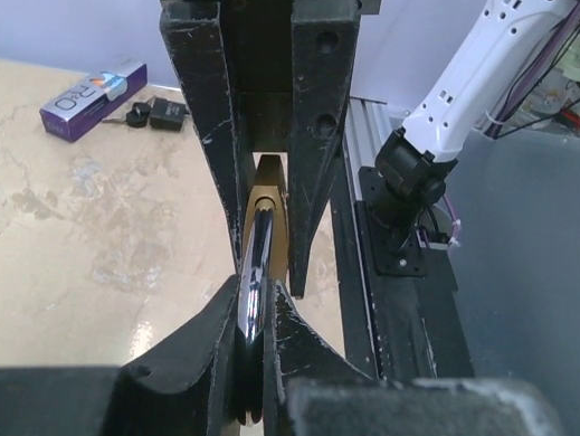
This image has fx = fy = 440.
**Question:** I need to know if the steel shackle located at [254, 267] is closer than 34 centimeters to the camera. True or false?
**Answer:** True

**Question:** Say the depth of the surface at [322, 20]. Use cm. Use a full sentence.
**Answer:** The distance from the camera to the surface at [322, 20] is 14.2 centimeters.

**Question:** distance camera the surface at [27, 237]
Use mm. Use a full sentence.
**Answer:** In camera coordinates, the surface at [27, 237] has a depth of 497 millimeters.

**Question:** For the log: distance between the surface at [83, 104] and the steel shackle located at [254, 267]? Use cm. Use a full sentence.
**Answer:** The distance separating the surface at [83, 104] and the steel shackle located at [254, 267] is roughly 56.9 centimeters.

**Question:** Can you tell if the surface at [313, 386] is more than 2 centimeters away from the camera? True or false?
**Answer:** True

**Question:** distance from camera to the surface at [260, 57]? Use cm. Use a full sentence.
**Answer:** Seen from the camera, the surface at [260, 57] lies at a depth of 17.1 centimeters.

